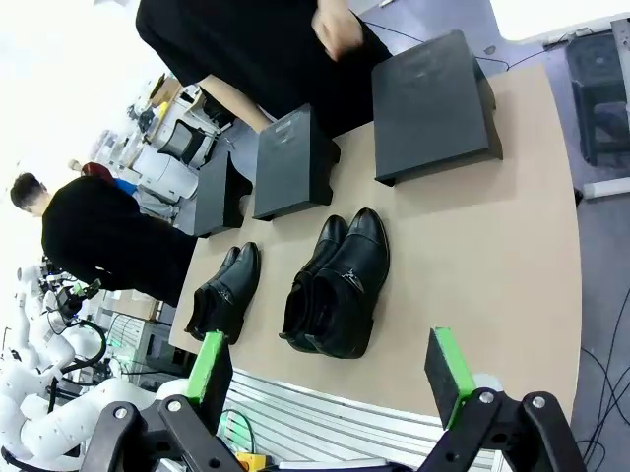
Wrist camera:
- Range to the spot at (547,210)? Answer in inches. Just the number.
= 16.7
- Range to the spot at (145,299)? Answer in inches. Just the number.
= 78.8
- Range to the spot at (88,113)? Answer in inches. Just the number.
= 172.8
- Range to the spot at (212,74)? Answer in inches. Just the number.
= 32.9
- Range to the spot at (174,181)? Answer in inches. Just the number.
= 177.5
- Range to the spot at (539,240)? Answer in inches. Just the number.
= 16.6
